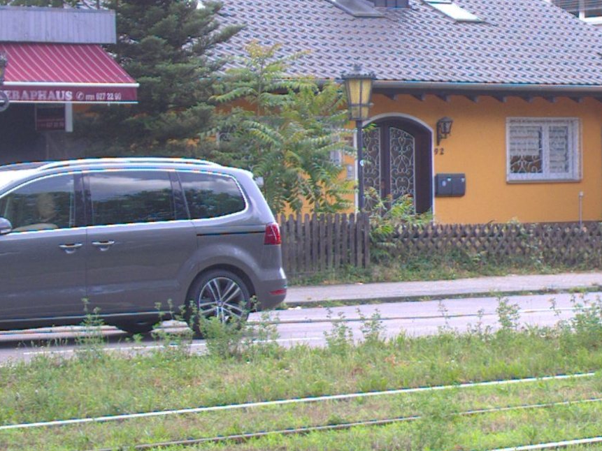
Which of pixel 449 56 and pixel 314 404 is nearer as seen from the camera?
pixel 314 404

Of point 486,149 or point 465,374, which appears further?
point 486,149

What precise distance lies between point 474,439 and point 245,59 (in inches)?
1026

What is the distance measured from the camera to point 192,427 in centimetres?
1409

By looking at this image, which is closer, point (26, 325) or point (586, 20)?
point (26, 325)

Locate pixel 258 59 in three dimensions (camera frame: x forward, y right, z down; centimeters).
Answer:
(3671, -65, -253)

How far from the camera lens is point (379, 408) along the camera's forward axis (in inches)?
606

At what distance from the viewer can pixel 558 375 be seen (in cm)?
1717

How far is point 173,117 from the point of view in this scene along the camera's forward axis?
123 ft

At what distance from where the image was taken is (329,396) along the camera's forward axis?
16.1 metres

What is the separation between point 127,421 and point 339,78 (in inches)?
895

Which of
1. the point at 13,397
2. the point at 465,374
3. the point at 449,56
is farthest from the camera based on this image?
the point at 449,56

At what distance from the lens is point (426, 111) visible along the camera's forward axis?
153ft

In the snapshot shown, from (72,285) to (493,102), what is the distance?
26.6 m

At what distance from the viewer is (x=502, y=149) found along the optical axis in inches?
1879

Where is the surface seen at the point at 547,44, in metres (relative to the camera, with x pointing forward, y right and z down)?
(49.54, 5.10, -3.74)

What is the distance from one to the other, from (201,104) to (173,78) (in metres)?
1.42

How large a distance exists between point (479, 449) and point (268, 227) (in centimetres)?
1026

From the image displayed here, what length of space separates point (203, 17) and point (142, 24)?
3.16 feet

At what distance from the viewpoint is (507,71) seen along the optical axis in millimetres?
46682

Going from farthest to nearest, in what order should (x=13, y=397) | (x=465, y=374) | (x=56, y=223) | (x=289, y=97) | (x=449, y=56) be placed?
(x=449, y=56), (x=289, y=97), (x=56, y=223), (x=465, y=374), (x=13, y=397)

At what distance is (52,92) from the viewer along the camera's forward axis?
117 feet

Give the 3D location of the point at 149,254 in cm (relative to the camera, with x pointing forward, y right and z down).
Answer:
(2214, -139, 26)
